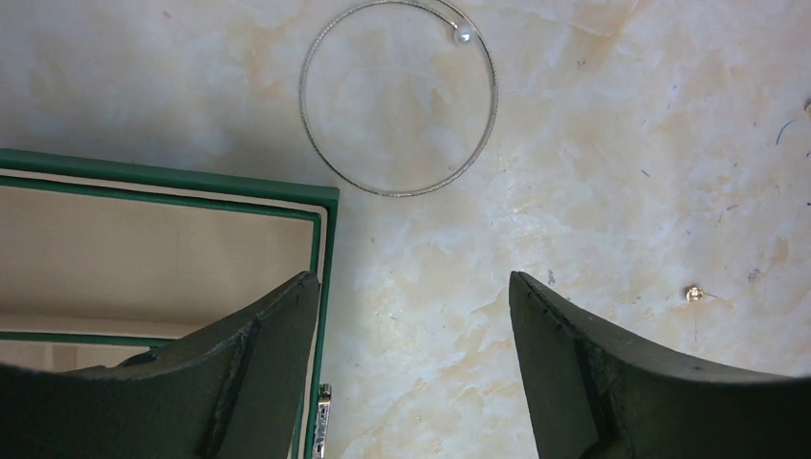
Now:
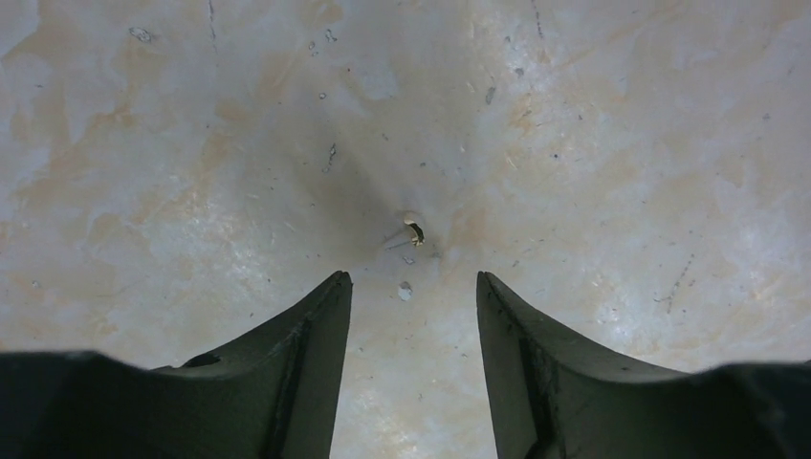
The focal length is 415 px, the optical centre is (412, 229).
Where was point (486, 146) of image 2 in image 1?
hidden
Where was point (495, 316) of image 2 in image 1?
on the gripper
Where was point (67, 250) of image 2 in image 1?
[445, 401]
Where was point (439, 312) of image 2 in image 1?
out of view
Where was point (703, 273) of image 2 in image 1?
out of view
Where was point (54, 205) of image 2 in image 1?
[453, 378]
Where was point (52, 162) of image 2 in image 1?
[464, 358]
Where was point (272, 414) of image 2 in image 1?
on the gripper
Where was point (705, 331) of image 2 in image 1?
out of view
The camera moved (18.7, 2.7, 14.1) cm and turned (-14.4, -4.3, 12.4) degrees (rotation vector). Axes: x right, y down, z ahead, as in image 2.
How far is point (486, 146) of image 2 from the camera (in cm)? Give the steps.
Same point in image 1: hidden, so can't triangulate
Depth ≈ 15.7 cm
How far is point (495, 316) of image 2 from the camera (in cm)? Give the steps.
Same point in image 1: it moves with the camera, so can't triangulate
Depth ≈ 11.1 cm
